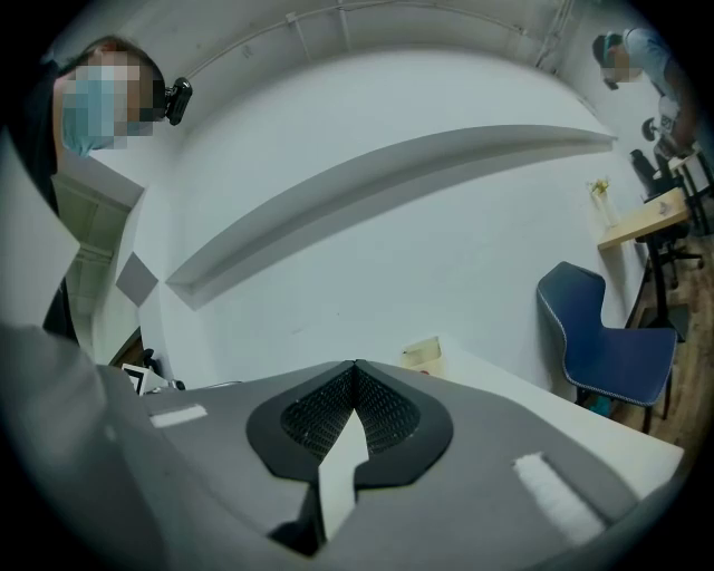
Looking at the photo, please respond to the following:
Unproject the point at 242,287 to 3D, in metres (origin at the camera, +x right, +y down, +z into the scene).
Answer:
(-0.519, 0.029, 0.671)

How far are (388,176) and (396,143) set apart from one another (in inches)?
6.44

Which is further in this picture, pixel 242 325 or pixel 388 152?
pixel 242 325

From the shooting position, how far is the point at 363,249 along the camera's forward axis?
0.63 metres

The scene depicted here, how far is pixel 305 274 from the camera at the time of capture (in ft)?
2.10

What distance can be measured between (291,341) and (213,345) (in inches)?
18.36

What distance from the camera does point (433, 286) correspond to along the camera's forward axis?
56.8 centimetres

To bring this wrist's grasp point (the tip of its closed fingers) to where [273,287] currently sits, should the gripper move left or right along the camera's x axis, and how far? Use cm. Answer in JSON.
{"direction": "left", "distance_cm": 34.0}

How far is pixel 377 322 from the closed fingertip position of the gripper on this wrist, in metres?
0.48

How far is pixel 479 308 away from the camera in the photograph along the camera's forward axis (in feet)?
1.74

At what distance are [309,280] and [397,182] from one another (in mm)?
552

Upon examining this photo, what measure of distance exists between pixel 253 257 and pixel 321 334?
462mm

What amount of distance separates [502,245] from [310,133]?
91.2cm

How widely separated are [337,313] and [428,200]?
58.2cm

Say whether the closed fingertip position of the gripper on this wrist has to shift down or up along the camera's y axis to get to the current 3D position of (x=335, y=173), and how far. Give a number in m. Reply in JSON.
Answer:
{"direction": "up", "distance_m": 0.434}

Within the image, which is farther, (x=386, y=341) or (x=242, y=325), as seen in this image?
(x=242, y=325)

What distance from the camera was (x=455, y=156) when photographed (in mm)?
630

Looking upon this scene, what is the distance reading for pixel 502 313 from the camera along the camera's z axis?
20.26 inches

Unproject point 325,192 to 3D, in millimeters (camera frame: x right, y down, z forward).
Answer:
(-129, -346, 609)

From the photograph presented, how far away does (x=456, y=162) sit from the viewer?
0.64m

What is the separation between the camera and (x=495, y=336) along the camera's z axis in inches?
19.95

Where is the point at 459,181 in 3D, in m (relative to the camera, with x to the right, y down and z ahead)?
(0.450, -0.445, 0.623)

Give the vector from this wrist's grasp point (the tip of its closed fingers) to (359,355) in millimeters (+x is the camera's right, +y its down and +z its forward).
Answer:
(12, 206, 449)

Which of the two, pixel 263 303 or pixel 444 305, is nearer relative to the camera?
pixel 444 305

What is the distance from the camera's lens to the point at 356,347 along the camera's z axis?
56.4 cm
